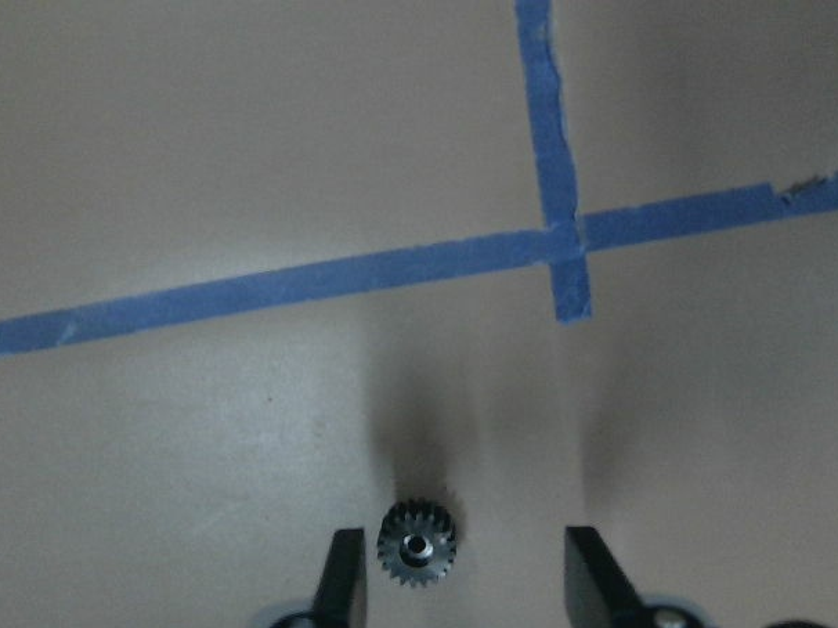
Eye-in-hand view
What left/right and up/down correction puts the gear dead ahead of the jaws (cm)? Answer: left 1 centimeter / up 0 centimeters
